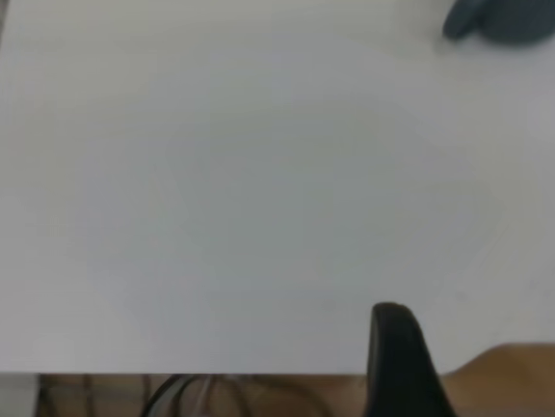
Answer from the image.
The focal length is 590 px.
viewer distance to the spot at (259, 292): 18.5 inches
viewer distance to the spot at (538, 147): 19.1 inches
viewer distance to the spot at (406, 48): 20.7 inches
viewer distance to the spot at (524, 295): 17.7 inches
